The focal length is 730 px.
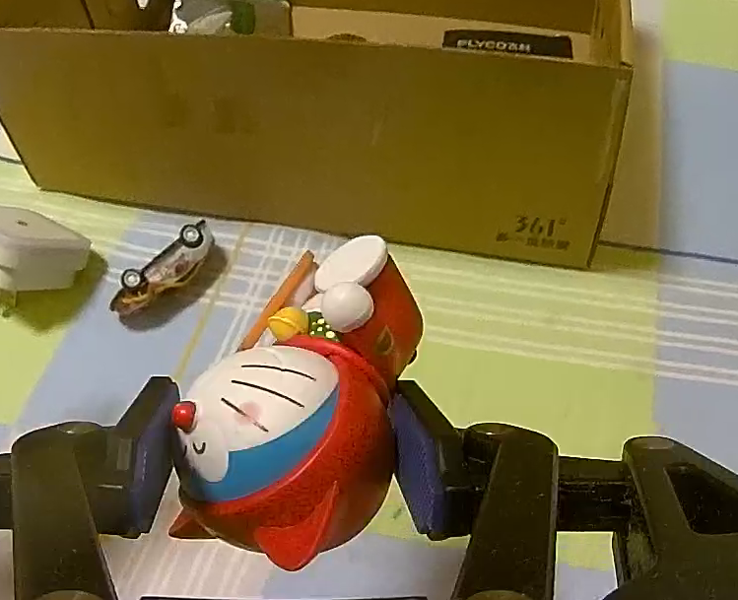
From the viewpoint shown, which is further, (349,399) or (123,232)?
(123,232)

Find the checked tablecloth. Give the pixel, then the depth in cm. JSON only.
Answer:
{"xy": [729, 230], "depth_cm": 37.6}

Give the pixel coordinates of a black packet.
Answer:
(507,44)

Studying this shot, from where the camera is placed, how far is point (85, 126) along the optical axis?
0.362 m

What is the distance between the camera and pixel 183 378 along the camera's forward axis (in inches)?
13.60

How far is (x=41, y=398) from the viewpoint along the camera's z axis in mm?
340

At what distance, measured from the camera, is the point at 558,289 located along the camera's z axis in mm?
364

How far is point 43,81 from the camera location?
0.341 m

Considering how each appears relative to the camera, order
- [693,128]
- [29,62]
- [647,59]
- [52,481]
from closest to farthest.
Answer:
[52,481] < [29,62] < [693,128] < [647,59]

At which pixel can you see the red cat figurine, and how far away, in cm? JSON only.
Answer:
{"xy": [286, 446], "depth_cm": 11.6}

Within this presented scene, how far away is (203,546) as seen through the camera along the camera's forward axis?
29.5 centimetres

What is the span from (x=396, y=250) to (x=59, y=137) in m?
0.196

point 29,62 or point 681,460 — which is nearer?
point 681,460

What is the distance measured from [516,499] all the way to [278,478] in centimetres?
4.6

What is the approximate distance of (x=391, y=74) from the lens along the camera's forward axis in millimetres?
290

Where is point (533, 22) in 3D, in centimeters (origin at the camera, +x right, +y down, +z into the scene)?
(11.9, -19.0, 48.1)

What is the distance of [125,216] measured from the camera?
41.0cm

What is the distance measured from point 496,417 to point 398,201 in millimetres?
113

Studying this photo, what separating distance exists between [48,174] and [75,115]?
0.068 metres

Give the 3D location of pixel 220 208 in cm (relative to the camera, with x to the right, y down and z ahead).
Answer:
(-8.1, -5.0, 39.5)
